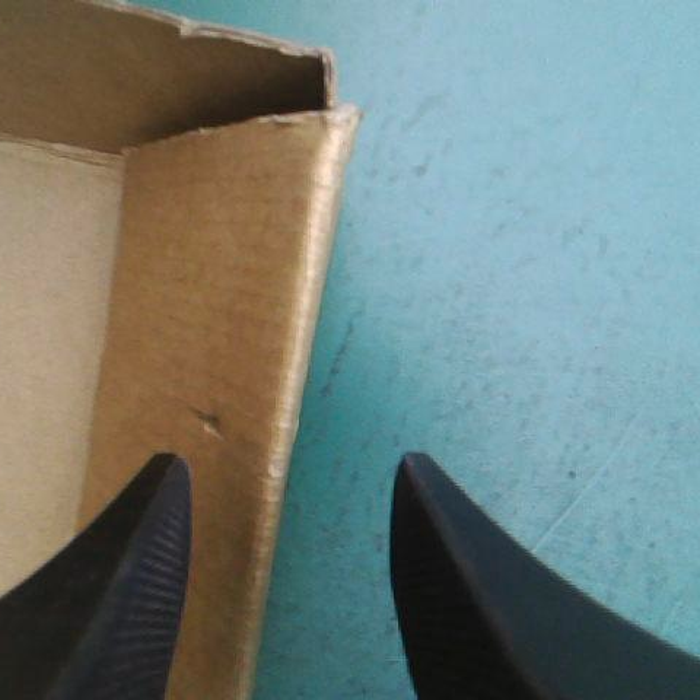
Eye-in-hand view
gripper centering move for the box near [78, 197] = left 6.6 cm / up 2.7 cm
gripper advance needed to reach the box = 12.6 cm
